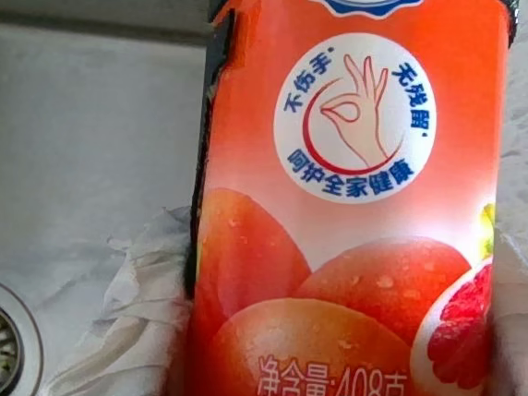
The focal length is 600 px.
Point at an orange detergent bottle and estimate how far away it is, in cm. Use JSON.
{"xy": [342, 337], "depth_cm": 9.4}
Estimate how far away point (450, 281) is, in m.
0.097
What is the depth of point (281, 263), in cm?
9.6
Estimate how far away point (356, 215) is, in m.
0.095
